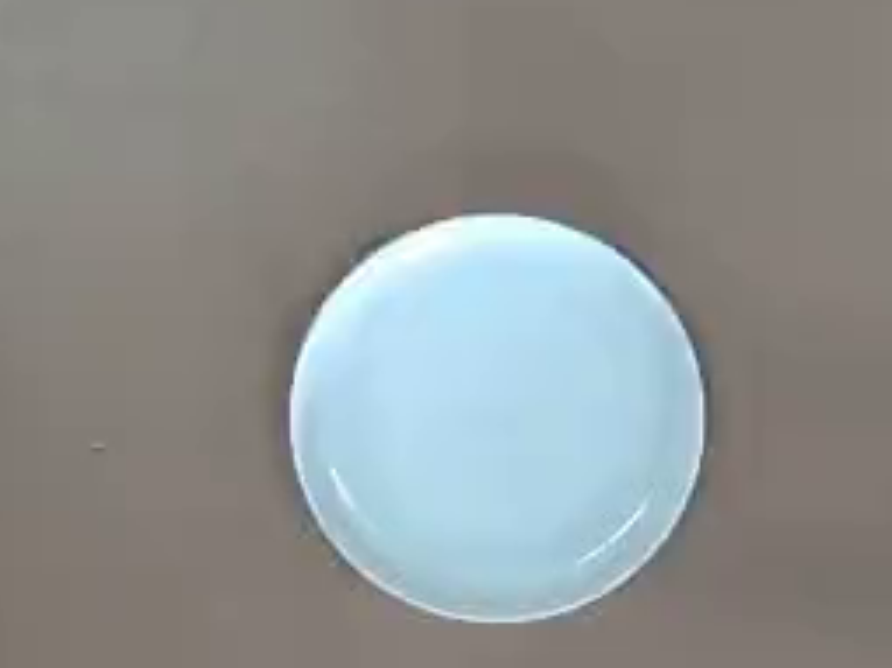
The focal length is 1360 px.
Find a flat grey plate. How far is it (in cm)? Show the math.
Location: (501, 417)
Edge pixels: (288, 419), (708, 419)
Size in the image = 708 - 288 = 420 px
Real size ~ 18.9 cm
Distance = focal length * real size / size in the image = 1360 * 18.9 / 420 = 61.2 cm
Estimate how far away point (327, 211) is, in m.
0.607
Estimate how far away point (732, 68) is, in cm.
59.5
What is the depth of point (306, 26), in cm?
59.0
